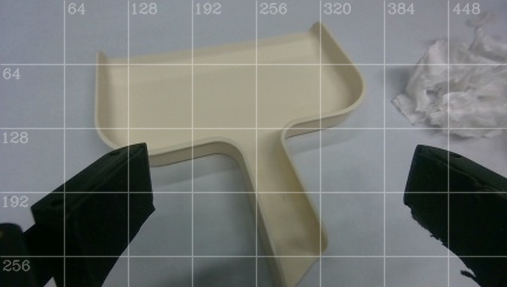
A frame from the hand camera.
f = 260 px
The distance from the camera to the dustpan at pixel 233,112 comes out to 17.9 cm.
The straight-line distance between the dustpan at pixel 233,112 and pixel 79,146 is 9.9 cm.
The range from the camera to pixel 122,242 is 7.5 cm.
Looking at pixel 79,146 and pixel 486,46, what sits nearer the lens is pixel 79,146.
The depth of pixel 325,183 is 15.6 cm.
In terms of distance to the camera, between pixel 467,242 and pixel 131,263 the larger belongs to pixel 131,263.
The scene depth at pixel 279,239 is 13.6 cm.
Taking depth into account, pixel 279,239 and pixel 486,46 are 22.3 cm apart.
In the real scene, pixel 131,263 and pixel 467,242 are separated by 13.5 cm, point to point.
